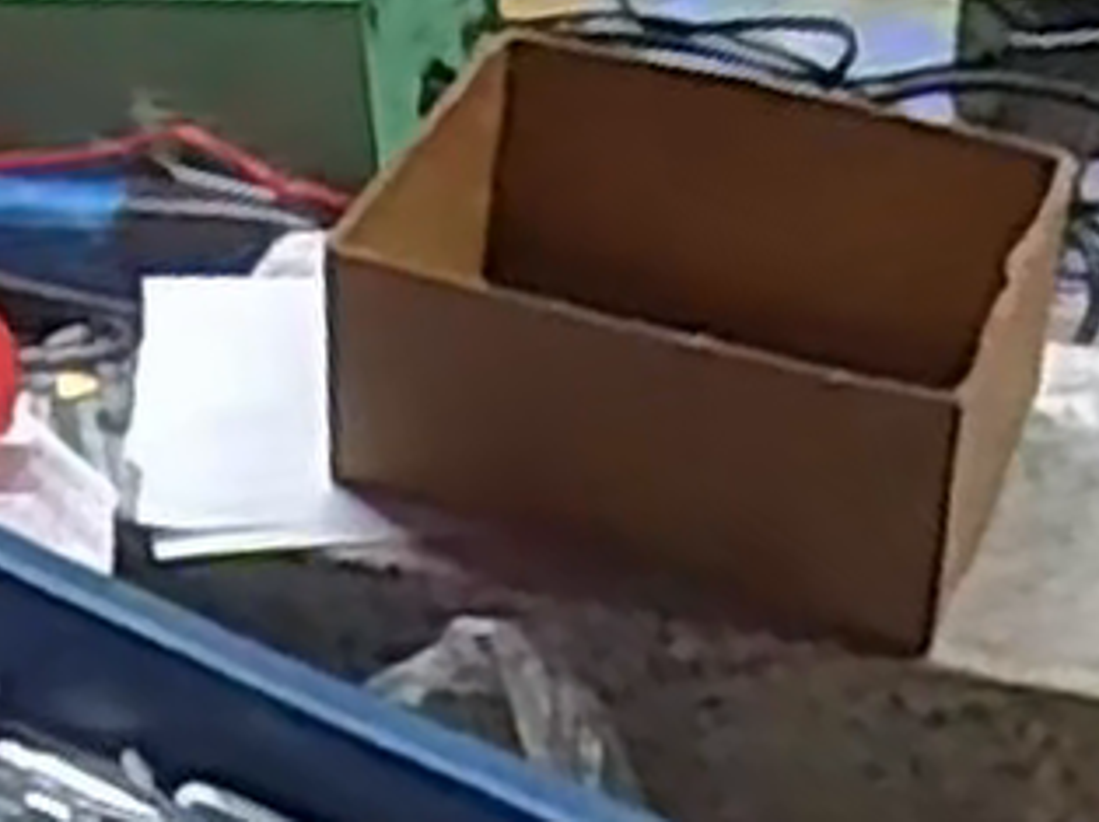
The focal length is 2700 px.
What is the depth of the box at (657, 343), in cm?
63.8
